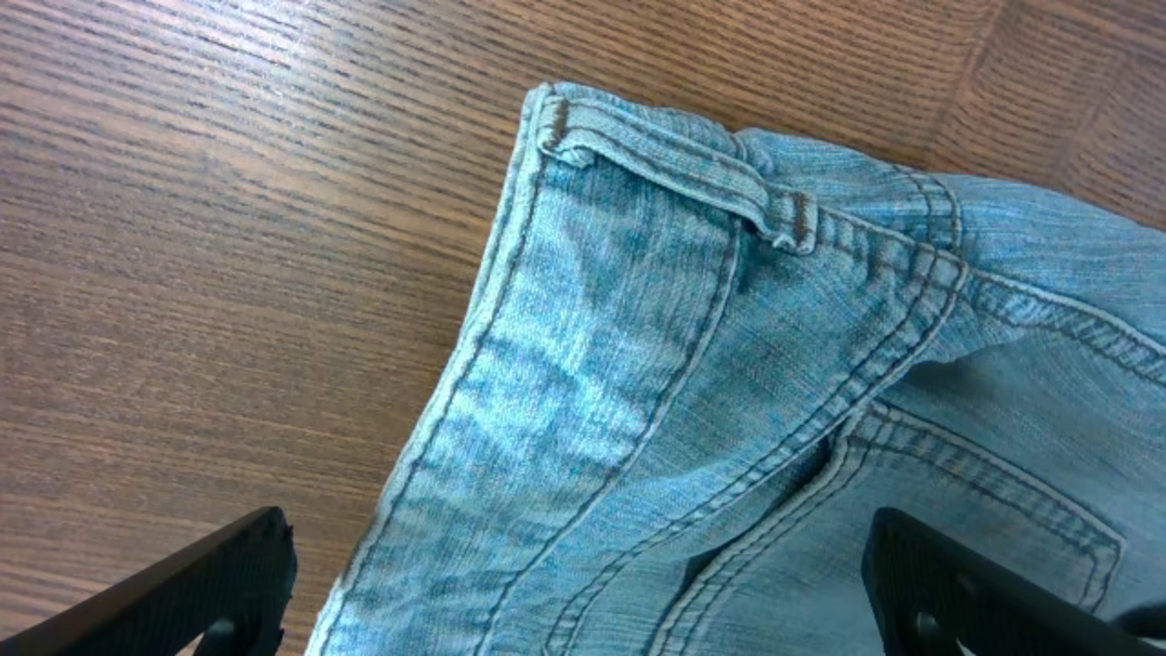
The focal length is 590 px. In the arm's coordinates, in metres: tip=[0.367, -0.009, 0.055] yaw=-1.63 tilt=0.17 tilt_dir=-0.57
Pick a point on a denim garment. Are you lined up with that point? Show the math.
Denim garment: at (798, 334)
Where the gripper would land: (562, 377)
Offset right in the picture ≈ 0.050 m
Offset up in the picture ≈ 0.021 m
Picture right, in the arm's axes = (cos(yaw), sin(yaw)) = (cos(-1.63), sin(-1.63)) = (-0.059, -0.998)
Picture up, in the arm's axes = (-sin(yaw), cos(yaw)) = (0.998, -0.059)
Move = offset right × picture right + offset up × picture up = 0.050 × (-0.059, -0.998) + 0.021 × (0.998, -0.059) = (0.018, -0.051) m
Goal = tip + move = (0.367, -0.009) + (0.018, -0.051) = (0.385, -0.060) m
Distance to move = √(0.018² + (-0.051)²) = 0.054 m
Lined up (within 0.02 m)? 0.054 ≥ 0.02, so no
